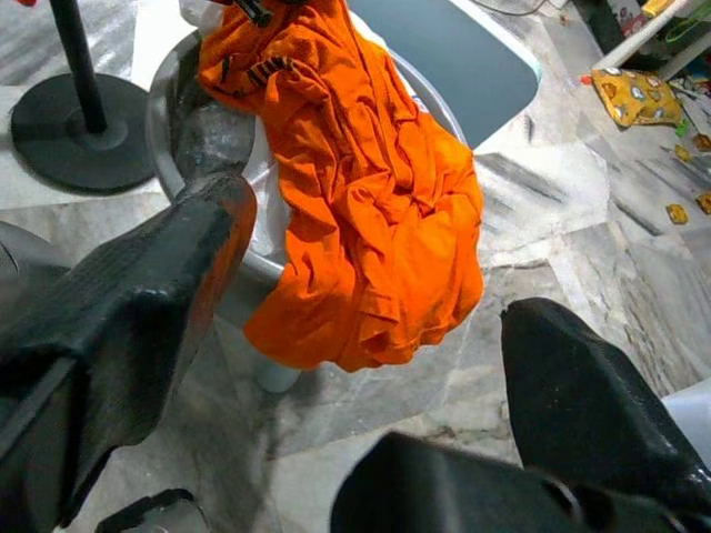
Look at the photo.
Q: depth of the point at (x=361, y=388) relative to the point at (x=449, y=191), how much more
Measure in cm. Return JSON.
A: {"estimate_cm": 54.5}
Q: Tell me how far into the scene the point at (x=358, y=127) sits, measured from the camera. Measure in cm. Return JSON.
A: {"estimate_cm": 39.2}
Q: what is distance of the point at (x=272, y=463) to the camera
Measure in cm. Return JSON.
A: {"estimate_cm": 86.5}
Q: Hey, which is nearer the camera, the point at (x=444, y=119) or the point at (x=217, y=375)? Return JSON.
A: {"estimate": "point at (x=444, y=119)"}
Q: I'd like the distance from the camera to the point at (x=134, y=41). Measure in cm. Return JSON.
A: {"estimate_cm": 112.3}
